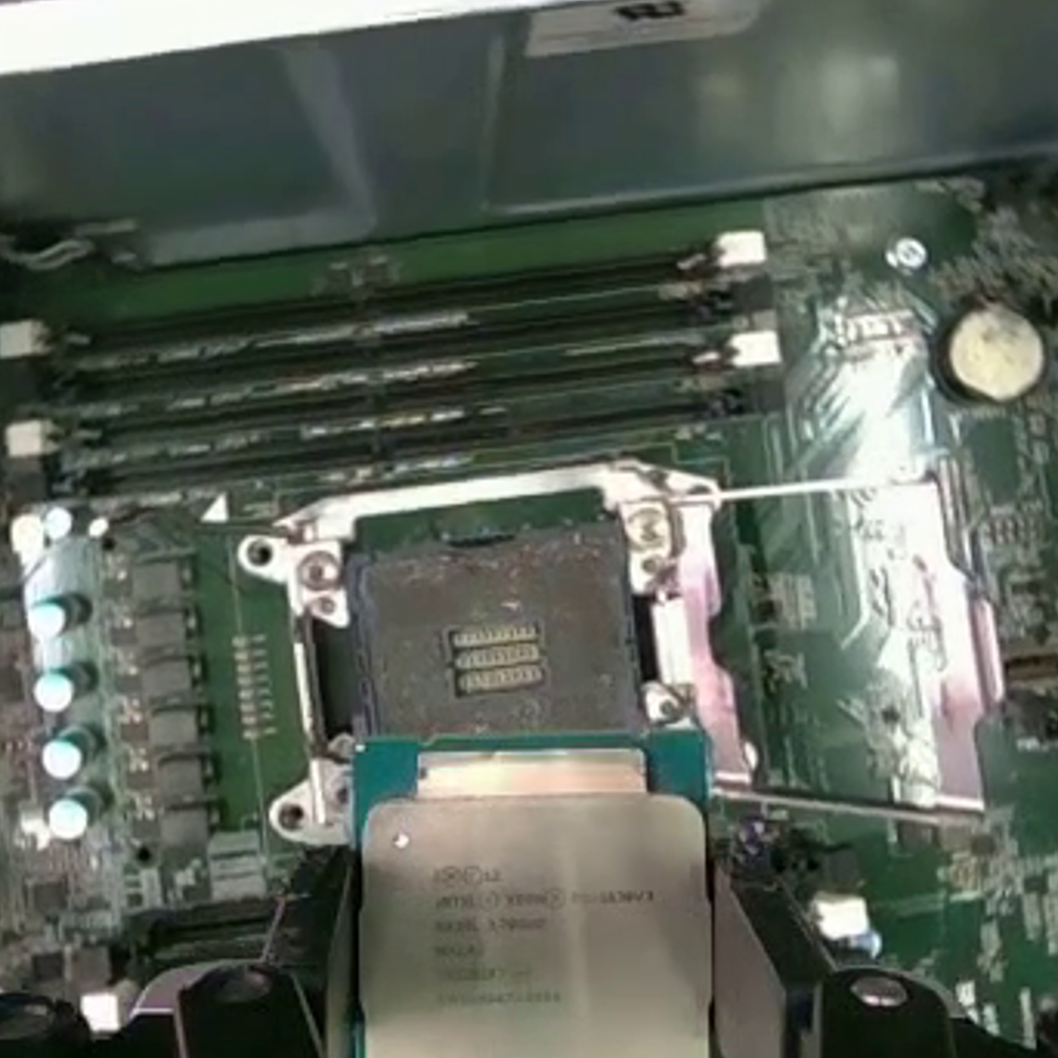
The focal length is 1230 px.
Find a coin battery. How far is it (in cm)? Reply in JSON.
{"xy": [991, 351], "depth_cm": 25.9}
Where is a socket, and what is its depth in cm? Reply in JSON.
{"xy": [499, 635], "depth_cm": 25.8}
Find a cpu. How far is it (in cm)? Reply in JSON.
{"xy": [530, 920], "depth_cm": 15.1}
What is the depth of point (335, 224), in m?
0.250
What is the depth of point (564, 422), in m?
0.261
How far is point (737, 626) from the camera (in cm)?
26.2
